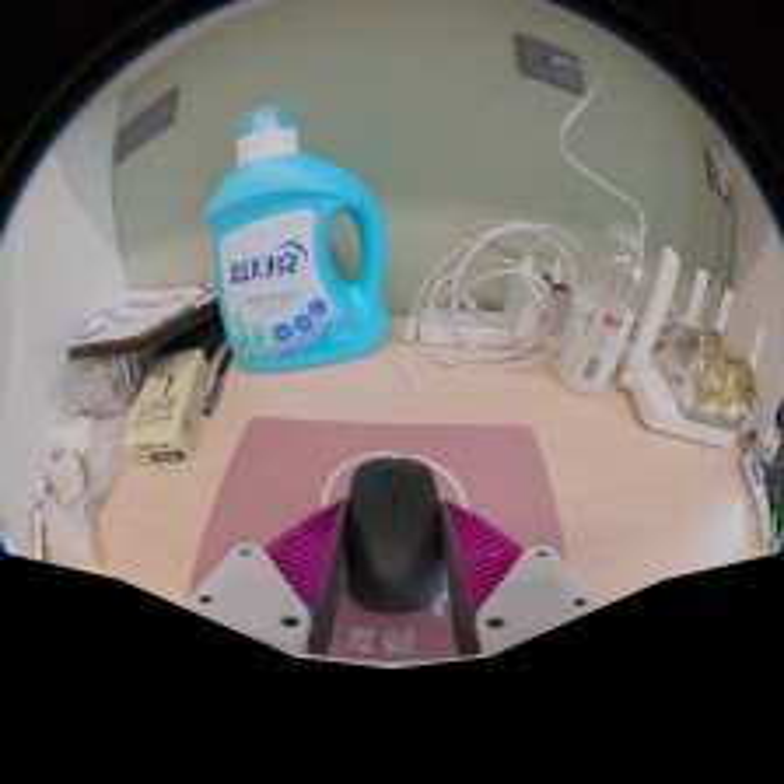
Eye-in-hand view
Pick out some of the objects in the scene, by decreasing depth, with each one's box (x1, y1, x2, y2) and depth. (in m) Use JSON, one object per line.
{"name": "white coiled cable", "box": [402, 74, 648, 388], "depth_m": 0.361}
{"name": "white power strip", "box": [420, 308, 560, 350], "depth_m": 0.342}
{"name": "blue detergent bottle", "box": [203, 105, 388, 371], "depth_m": 0.269}
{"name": "beige cardboard box", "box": [122, 350, 206, 462], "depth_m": 0.237}
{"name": "pink mouse pad", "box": [189, 420, 567, 662], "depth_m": 0.223}
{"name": "clear plastic bottle", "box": [556, 224, 644, 396], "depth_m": 0.223}

